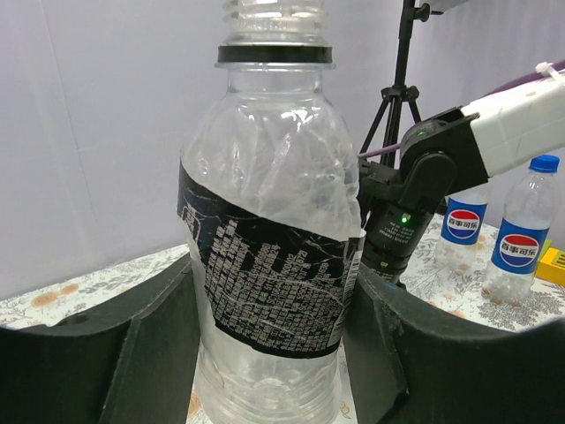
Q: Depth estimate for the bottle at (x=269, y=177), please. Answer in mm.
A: 85 mm
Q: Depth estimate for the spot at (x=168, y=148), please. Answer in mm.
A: 678 mm
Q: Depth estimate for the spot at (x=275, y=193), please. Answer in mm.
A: 85 mm
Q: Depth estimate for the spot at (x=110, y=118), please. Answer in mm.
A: 604 mm
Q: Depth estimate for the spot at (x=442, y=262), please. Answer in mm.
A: 630 mm
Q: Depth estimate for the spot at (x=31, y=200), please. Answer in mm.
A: 580 mm
